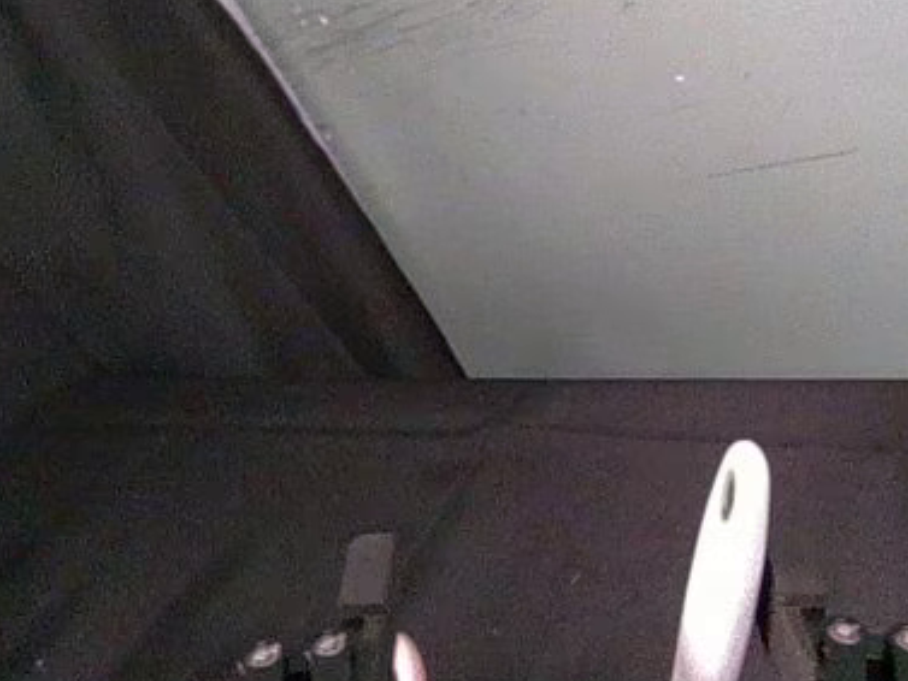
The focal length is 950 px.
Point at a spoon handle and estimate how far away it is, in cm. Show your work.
Position in the image: (721, 593)
Opposite edges: (687, 594), (756, 609)
Span in pixels = √((756 − 687)² + (609 − 594)²) = 71 px
Real span ≈ 1.3 cm
Depth = focal length × real span / span in pixels = 950 × 1.3 / 71 = 17.4 cm
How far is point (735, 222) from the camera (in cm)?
80.3
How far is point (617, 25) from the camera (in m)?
0.74
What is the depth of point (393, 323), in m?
1.04
